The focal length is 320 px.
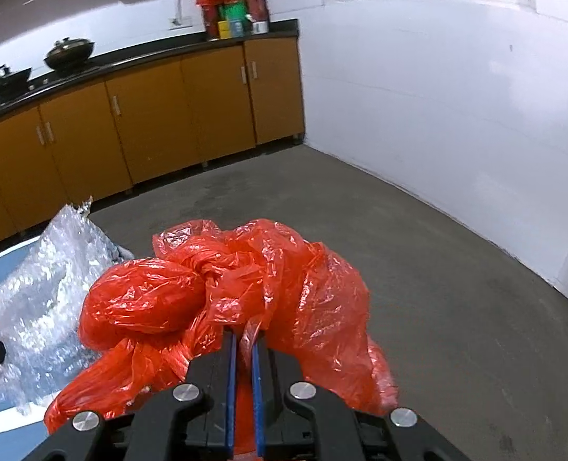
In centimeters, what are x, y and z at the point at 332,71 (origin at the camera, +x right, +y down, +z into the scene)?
(29.5, -90.1, 167.4)

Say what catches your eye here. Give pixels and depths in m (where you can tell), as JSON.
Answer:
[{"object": "knotted red plastic bag", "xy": [224, 295], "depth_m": 0.118}, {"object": "bubble wrap", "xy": [45, 305]}]

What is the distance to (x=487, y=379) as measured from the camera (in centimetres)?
69.5

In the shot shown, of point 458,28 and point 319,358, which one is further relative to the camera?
point 458,28

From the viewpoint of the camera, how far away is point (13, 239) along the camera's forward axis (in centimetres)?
139.1

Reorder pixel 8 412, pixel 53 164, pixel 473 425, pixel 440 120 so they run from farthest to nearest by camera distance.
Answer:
pixel 53 164
pixel 440 120
pixel 473 425
pixel 8 412

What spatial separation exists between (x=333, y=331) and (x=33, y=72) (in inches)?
91.50

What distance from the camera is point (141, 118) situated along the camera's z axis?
5.031ft

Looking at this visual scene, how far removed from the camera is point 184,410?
0.218ft

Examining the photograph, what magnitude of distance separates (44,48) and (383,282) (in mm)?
2308

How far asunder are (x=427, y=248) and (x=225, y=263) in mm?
1209

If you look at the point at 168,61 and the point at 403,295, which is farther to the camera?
the point at 168,61

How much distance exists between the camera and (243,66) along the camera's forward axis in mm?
1696

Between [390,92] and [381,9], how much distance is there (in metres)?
0.418

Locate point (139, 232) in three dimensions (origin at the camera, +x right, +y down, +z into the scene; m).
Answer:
(-0.668, 0.004, 1.398)

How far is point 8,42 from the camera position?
1.220 metres

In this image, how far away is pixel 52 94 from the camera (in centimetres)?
120.2

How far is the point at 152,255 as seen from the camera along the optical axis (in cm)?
125.0
